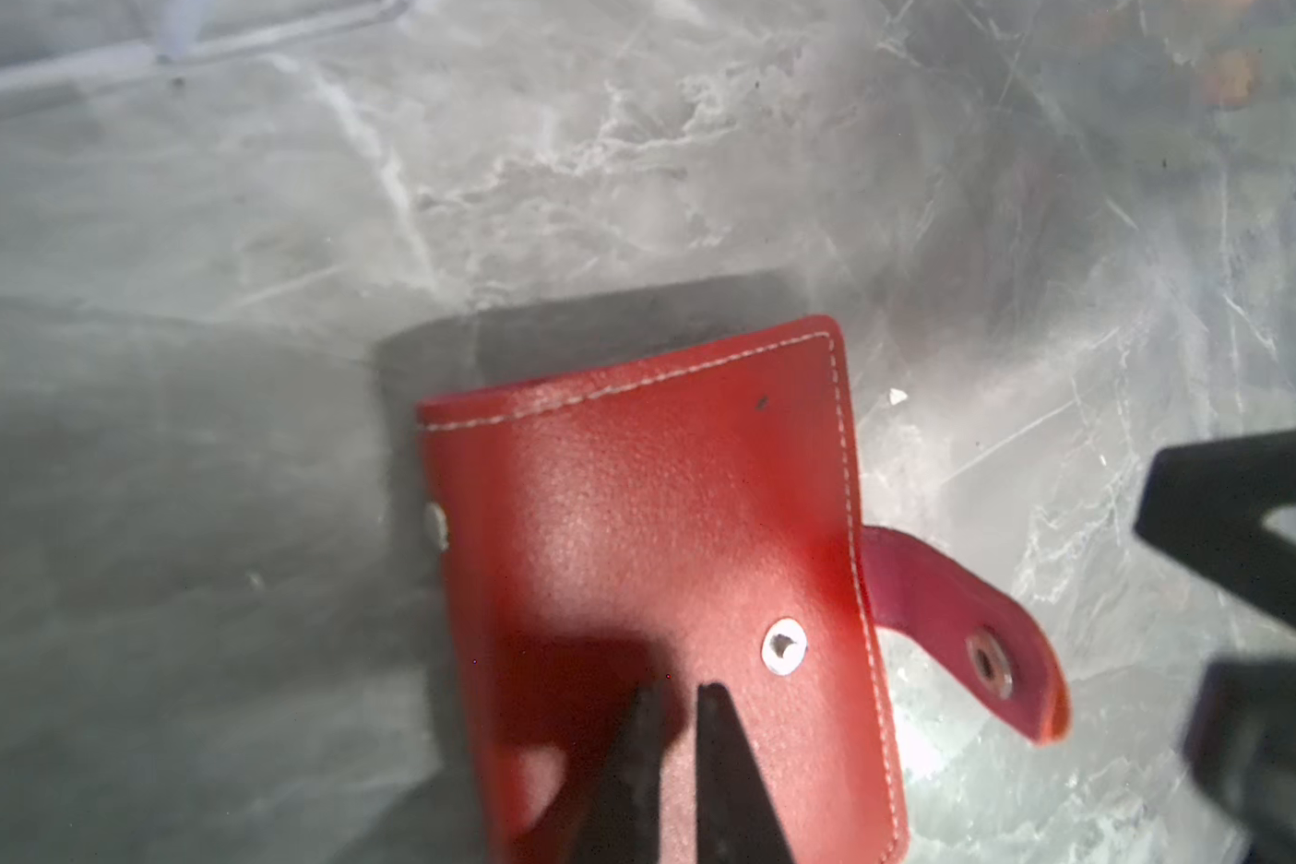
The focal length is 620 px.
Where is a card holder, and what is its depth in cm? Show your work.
Position in the image: (647, 538)
Opposite edges: (463, 695), (984, 582)
Apparent size = sqrt((984 - 463)^2 + (695 - 582)^2) = 533 px
Actual size: about 7.9 cm
Distance from the camera = focal length * actual size / apparent size = 620 * 7.9 / 533 = 9.2 cm
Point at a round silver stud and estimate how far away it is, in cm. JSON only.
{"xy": [783, 646], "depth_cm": 10.7}
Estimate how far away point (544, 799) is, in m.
0.088
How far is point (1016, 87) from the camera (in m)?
0.178
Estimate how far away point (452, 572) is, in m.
0.085
